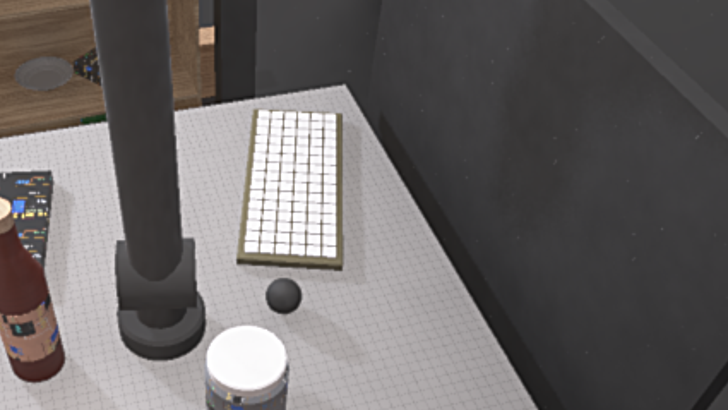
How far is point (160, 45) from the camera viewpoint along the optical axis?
0.639 m

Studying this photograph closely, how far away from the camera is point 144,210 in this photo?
748 millimetres

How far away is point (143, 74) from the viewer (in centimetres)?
64.3

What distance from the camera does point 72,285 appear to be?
950mm

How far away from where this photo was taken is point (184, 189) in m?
1.094

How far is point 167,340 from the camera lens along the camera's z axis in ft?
2.842

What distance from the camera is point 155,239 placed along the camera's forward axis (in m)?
0.778

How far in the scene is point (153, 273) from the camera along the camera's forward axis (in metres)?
0.813

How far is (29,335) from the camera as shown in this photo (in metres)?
0.792
